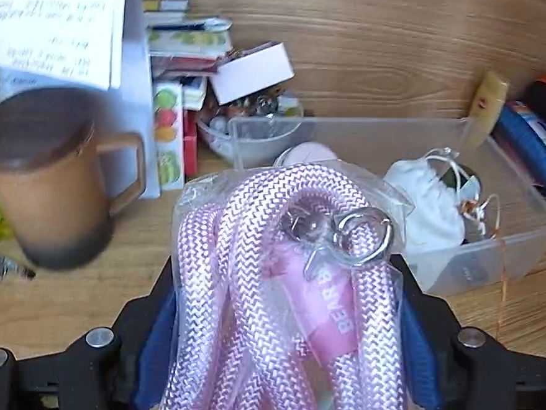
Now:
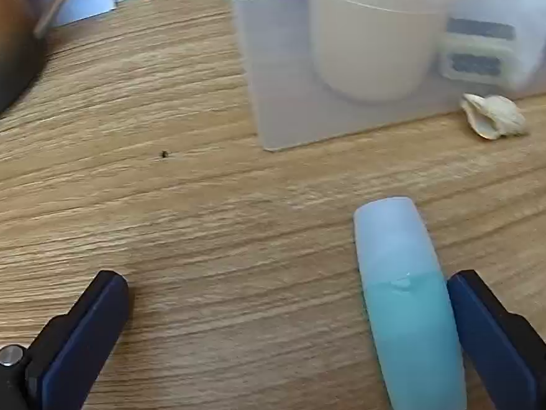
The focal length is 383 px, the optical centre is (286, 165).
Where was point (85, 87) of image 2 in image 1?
[145, 263]
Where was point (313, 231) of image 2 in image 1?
hidden
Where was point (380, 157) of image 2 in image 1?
hidden
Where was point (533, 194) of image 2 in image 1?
hidden
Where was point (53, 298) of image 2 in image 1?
hidden
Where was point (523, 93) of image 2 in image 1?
hidden
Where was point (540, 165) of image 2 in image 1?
hidden
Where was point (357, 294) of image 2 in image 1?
hidden
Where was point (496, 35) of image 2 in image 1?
hidden
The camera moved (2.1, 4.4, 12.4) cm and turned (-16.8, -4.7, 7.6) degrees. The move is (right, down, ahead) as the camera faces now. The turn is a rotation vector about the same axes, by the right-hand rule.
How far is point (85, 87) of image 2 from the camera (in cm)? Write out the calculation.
Match in image 1: (145, 263)
Lens distortion: too large to triangulate
Estimated depth ≈ 17.3 cm
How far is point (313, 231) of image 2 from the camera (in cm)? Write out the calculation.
Match in image 1: hidden, so can't triangulate
Estimated depth ≈ 12.7 cm
